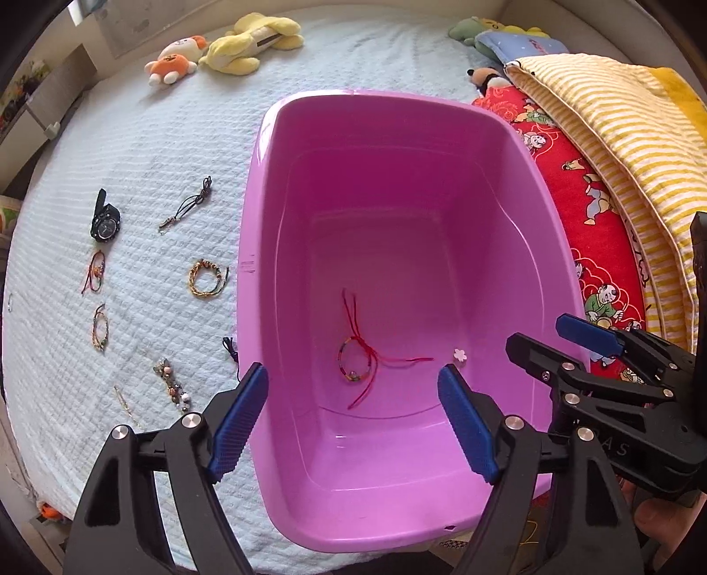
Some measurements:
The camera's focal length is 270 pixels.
Prompt: I need to know which is nearer the camera, pixel [310, 144] or the purple plastic tub @ [283, 146].
Response: the purple plastic tub @ [283, 146]

Prompt: What is the true 3D distance from the purple plastic tub @ [283, 146] to pixel [318, 265] (millimetres)?
Response: 172 mm

Prompt: Report the point-to-point distance between the small flower charm @ [459, 355] and pixel [310, 144]. I need it in millimetres.
Response: 309 mm

